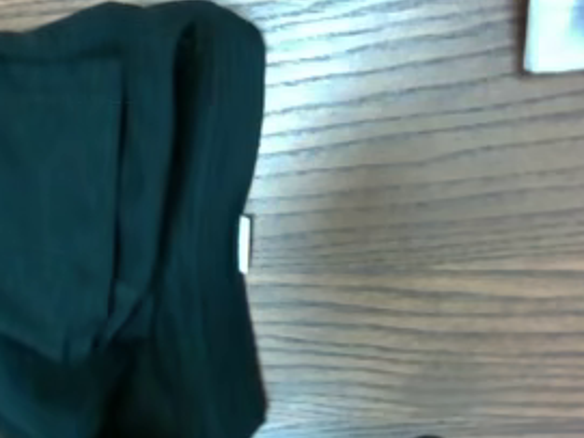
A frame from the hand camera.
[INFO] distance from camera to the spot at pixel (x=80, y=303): 284 mm
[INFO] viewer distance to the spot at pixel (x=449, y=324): 322 mm
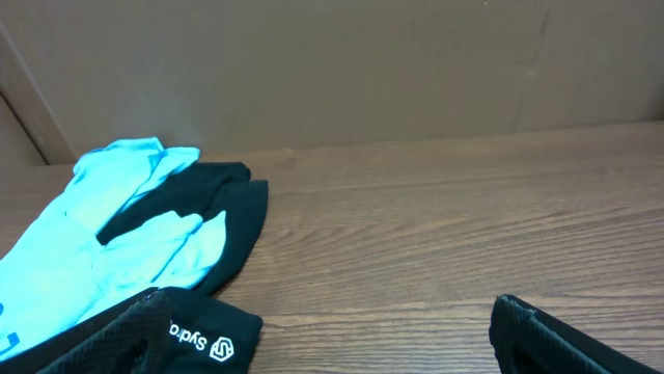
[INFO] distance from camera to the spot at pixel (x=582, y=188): 441 mm
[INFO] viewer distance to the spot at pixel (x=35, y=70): 529 mm
